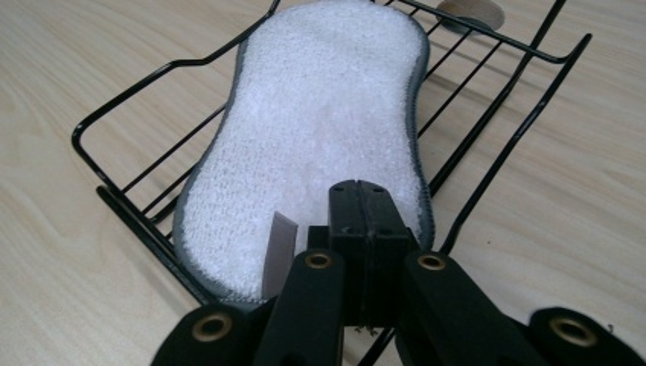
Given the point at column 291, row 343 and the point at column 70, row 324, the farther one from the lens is the point at column 70, row 324.
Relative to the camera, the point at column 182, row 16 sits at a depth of 27 centimetres.
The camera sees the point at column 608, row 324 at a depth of 14 centimetres.
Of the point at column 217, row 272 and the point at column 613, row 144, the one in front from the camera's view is the point at column 217, row 272.
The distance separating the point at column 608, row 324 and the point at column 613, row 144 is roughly 10 centimetres.
